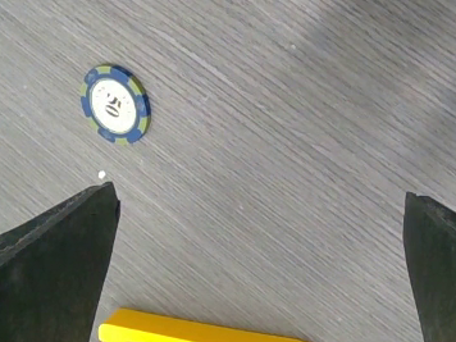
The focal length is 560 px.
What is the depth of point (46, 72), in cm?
28.1
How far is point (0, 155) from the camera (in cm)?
32.2
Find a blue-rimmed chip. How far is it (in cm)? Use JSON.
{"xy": [112, 90], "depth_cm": 26.3}
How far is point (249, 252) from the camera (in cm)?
26.8
